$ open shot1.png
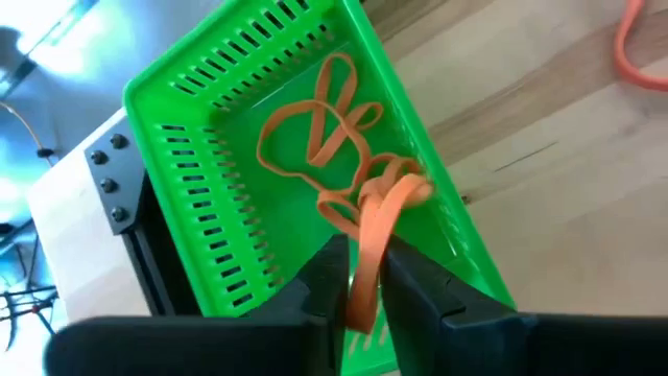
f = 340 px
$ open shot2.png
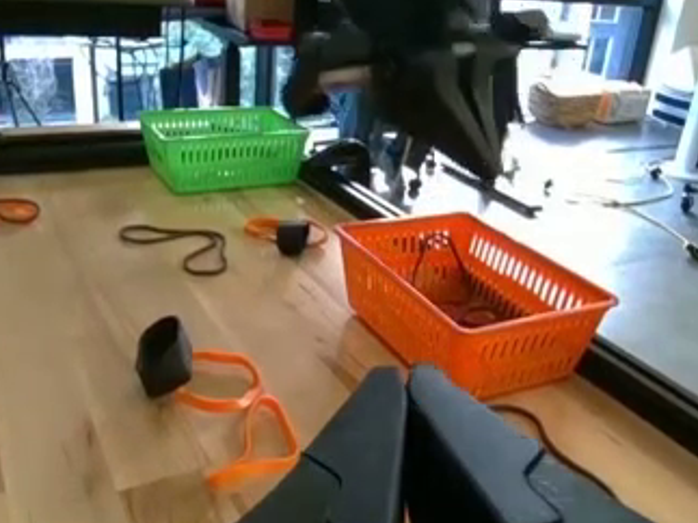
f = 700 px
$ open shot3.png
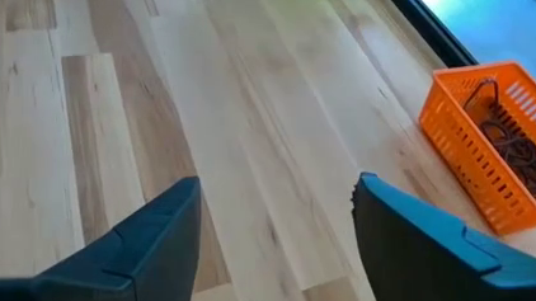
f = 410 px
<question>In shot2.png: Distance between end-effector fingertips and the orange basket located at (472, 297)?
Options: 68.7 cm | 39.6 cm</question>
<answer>39.6 cm</answer>
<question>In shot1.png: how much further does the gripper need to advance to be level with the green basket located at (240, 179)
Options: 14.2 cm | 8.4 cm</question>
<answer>8.4 cm</answer>
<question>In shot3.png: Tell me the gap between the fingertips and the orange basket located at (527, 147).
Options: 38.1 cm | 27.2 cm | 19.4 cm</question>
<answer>38.1 cm</answer>
